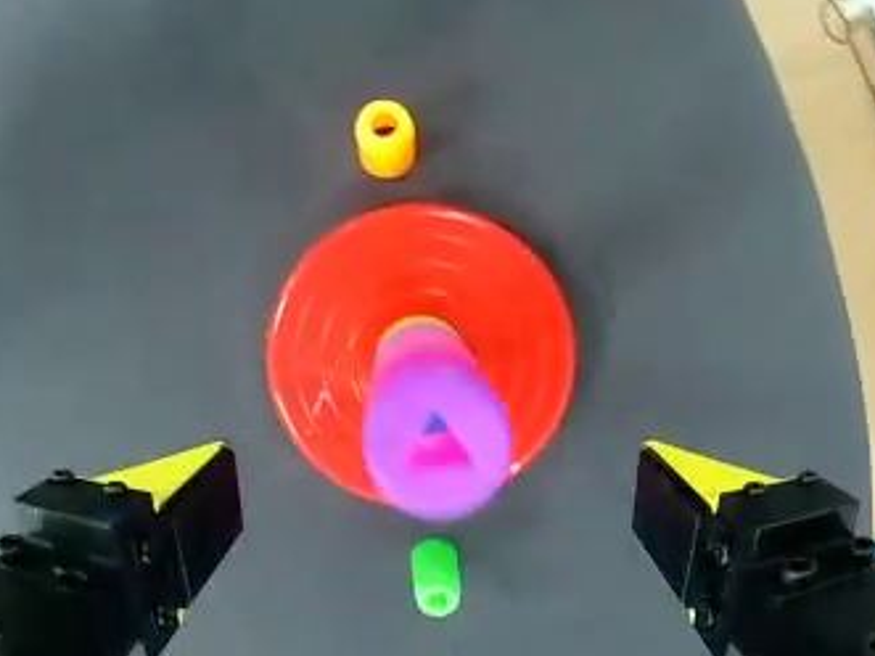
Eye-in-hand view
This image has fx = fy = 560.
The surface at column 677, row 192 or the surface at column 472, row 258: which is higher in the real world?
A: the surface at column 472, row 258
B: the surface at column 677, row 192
A
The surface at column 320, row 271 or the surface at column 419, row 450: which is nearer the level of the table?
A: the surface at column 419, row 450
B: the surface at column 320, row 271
B
